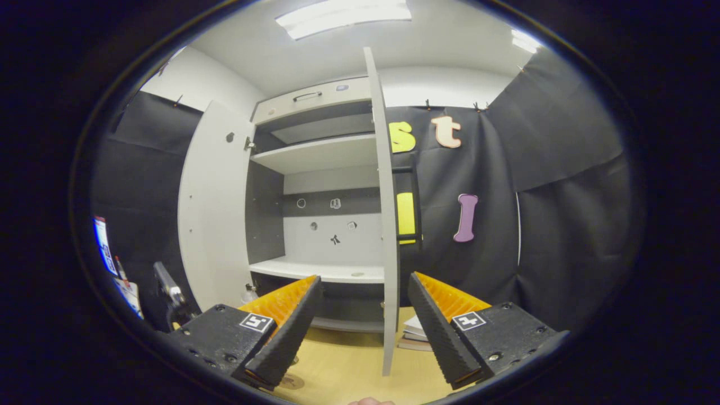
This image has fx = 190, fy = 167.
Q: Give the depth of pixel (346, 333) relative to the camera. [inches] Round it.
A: Close to 23 in.
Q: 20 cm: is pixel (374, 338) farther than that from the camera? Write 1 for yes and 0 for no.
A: 1
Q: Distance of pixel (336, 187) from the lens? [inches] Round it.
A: Maybe 30 in.
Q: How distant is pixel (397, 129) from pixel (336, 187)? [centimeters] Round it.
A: roughly 57 cm
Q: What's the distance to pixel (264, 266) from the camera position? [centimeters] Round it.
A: Close to 55 cm.
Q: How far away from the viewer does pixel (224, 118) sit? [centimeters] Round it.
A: Depth: 39 cm.
